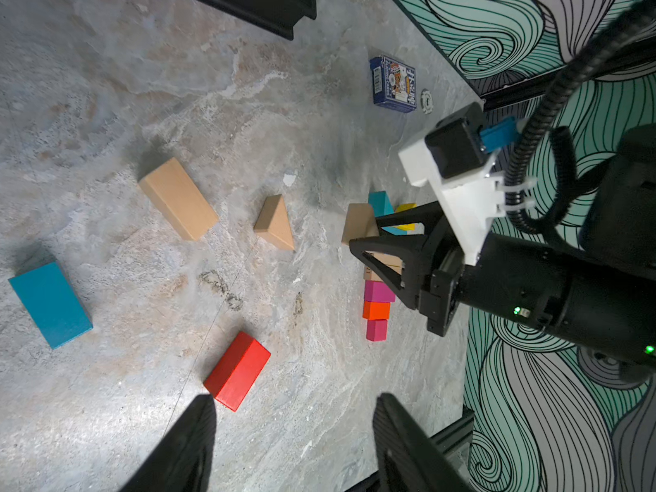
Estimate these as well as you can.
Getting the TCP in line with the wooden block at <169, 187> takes 9.7 cm to the left and 2.9 cm up.
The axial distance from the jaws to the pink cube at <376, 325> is 25.5 cm.
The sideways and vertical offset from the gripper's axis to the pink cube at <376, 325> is 12.3 cm to the right and 19.1 cm down.
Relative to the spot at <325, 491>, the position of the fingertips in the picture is higher.
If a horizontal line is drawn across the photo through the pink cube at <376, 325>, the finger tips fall below it.
